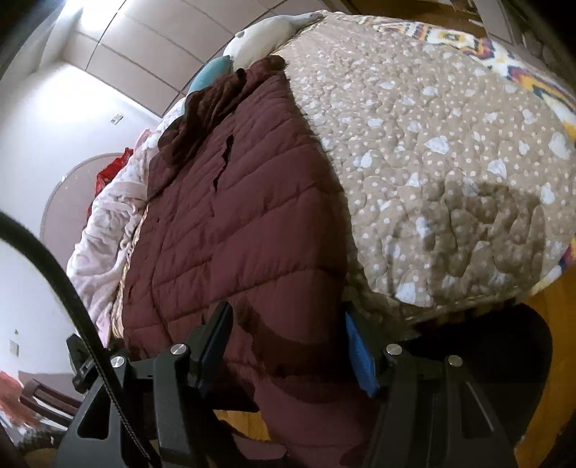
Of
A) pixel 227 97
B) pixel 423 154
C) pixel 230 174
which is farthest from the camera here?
pixel 227 97

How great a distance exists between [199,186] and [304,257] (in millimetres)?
234

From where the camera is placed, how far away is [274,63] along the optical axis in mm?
357

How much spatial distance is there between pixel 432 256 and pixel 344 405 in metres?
0.090

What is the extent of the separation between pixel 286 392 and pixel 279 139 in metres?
0.194

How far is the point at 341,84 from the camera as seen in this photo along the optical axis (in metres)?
0.194

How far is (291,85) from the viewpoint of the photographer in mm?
281

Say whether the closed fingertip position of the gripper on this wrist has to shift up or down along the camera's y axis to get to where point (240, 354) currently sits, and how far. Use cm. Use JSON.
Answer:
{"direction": "down", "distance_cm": 3.6}

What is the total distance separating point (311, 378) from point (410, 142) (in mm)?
158

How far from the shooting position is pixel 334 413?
89 millimetres

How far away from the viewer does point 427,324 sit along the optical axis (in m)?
0.095

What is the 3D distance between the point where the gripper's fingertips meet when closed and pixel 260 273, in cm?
2.7

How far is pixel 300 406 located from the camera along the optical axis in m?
0.101

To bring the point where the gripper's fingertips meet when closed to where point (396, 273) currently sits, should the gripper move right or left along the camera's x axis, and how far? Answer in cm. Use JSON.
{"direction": "right", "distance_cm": 5.9}

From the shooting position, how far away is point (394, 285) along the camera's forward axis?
10.7cm

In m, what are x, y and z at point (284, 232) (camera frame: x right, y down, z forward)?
(0.000, -0.010, 0.132)

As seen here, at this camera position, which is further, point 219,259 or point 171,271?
point 171,271

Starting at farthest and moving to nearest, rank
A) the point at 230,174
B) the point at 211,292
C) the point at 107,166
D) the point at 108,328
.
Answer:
the point at 107,166 > the point at 108,328 > the point at 230,174 > the point at 211,292

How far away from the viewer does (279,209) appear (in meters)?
0.143

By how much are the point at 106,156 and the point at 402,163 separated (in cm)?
212.4

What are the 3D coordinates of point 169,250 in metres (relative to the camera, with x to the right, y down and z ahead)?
(-0.152, 0.003, 0.264)

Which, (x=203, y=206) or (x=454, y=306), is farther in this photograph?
(x=203, y=206)

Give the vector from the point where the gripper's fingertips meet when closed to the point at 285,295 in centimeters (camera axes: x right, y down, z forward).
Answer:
(-0.1, -1.2, -1.3)

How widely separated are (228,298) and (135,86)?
2.766 metres

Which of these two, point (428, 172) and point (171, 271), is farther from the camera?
point (171, 271)

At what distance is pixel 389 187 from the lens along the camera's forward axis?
0.398 ft

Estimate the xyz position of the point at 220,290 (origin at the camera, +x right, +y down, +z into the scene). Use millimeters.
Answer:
(-47, 32, 158)
